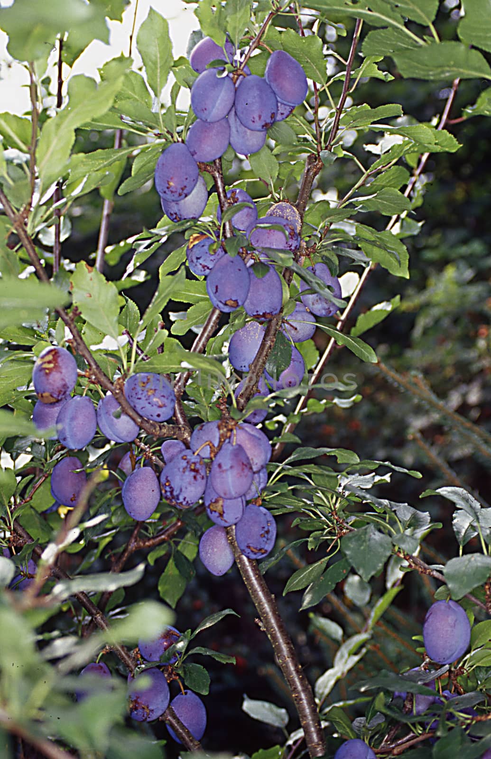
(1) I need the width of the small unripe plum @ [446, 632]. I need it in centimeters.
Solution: around 3.2cm
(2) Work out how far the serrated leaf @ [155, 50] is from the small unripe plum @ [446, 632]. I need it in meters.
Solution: around 0.443m
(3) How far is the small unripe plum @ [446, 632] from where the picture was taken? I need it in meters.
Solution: around 0.695m
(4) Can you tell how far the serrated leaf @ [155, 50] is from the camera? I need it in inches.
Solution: around 27.5in
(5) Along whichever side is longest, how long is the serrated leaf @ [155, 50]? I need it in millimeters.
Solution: around 62mm
